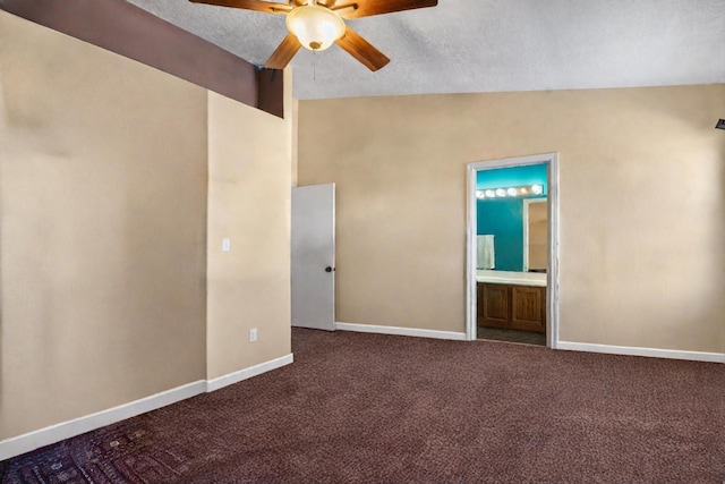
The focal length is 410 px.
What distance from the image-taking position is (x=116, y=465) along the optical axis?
2086 millimetres

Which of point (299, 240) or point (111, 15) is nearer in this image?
point (111, 15)

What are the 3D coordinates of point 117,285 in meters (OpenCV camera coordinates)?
(-1.58, 0.28, 2.63)

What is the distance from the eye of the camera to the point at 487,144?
4.68 meters

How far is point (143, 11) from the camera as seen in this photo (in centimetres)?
309

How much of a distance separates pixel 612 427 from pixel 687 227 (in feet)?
8.10

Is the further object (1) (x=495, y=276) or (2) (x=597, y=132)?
(1) (x=495, y=276)

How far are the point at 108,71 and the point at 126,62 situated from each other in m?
0.15

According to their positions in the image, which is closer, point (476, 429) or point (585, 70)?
point (476, 429)

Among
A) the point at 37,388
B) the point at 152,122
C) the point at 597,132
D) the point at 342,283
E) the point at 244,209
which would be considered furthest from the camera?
the point at 342,283

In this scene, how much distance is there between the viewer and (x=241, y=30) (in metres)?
3.36

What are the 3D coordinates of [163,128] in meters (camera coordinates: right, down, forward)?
(-1.41, -0.80, 2.88)

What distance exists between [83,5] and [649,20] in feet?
12.8

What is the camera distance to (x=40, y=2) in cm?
256

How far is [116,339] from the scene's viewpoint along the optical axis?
2615 mm

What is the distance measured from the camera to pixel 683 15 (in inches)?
109

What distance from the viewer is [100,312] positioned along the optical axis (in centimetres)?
254

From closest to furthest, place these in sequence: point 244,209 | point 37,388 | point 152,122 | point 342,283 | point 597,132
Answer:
point 37,388
point 152,122
point 244,209
point 597,132
point 342,283

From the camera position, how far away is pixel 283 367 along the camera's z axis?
375cm

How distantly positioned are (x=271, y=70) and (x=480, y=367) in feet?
11.4

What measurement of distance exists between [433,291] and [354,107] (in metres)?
2.61

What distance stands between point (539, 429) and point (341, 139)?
13.5 ft

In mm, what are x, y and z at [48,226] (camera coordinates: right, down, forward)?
(-1803, -91, 2336)
